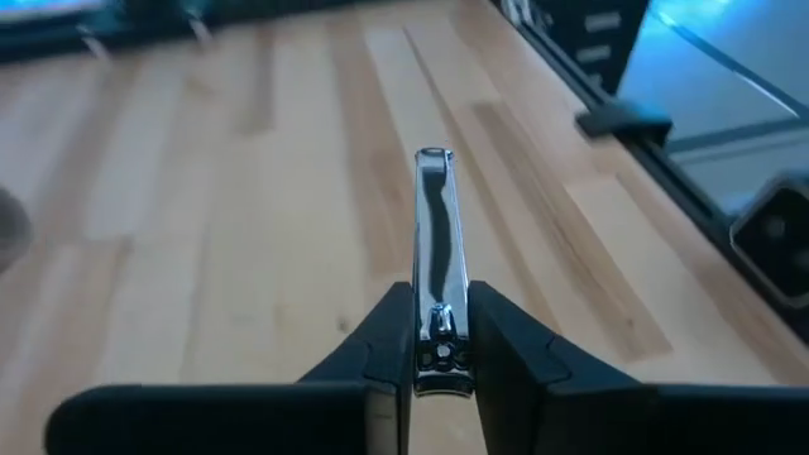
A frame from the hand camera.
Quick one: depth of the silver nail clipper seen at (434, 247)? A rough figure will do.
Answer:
Around 0.11 metres.
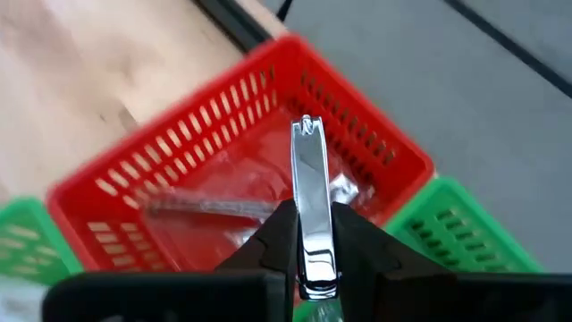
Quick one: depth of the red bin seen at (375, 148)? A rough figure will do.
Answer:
Around 0.17 metres.
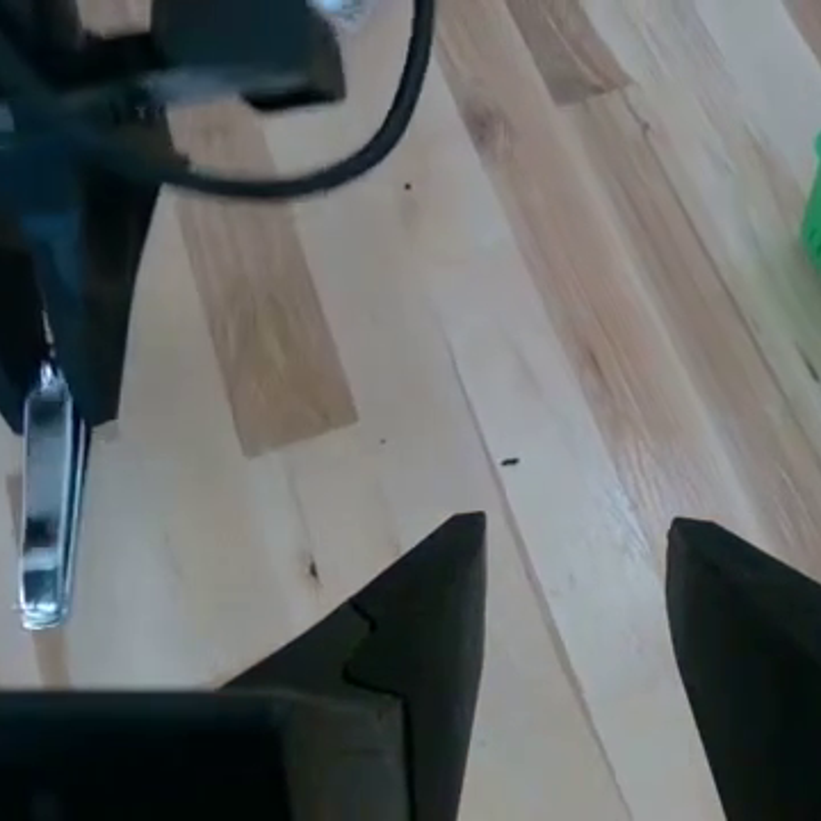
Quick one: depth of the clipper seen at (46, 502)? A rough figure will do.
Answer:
Around 0.19 metres.
